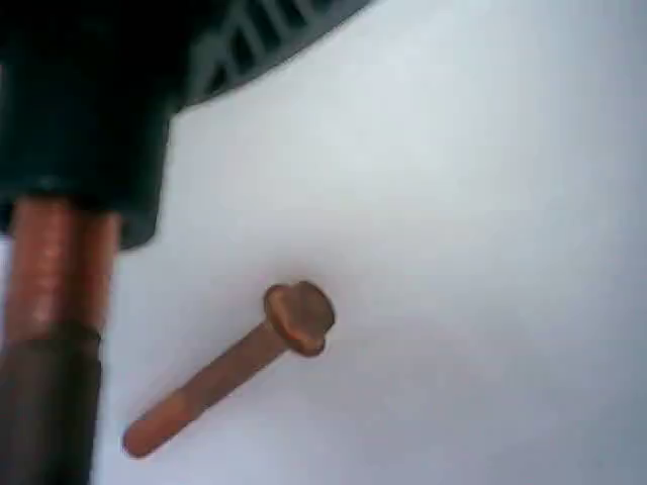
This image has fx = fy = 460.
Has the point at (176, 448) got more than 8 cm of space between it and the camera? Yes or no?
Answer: Yes.
